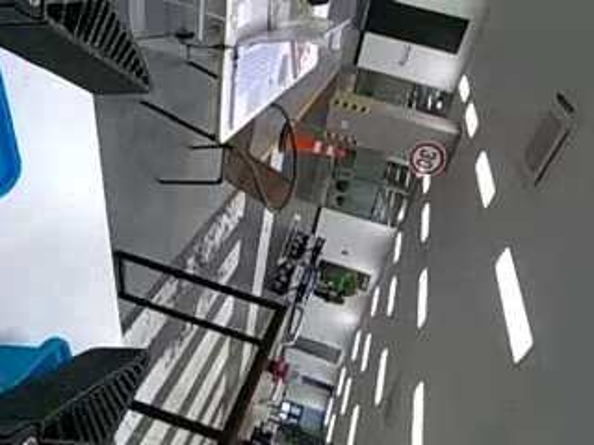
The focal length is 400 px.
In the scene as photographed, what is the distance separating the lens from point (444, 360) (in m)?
4.828

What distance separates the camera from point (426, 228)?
8.015 meters

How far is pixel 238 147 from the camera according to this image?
2171 mm

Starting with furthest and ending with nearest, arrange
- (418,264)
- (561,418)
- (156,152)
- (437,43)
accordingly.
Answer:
(437,43) → (418,264) → (561,418) → (156,152)

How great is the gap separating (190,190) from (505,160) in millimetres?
3899

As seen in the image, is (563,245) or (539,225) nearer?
(563,245)

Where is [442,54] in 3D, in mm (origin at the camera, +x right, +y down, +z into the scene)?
(3203, -3699, 8711)

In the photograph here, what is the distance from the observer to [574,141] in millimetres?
3329

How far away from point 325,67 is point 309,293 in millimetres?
4870

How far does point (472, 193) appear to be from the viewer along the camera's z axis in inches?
227.22

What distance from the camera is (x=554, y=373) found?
107.51 inches

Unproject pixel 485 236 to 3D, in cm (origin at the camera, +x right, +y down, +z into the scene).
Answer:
(226.5, 16.8, 477.3)

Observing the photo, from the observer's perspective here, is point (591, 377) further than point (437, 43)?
No

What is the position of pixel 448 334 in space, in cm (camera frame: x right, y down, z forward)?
(190.2, 141.5, 500.2)

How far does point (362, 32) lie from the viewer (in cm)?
892.2

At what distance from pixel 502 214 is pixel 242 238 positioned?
2.957m

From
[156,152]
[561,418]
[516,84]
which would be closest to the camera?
[156,152]

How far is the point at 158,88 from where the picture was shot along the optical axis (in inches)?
80.67

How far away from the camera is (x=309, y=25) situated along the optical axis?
1.249m

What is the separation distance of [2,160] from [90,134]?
0.704 feet

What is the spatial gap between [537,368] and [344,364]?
7.105 meters

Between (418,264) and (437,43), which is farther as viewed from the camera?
(437,43)

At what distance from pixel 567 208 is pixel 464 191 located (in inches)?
119.97
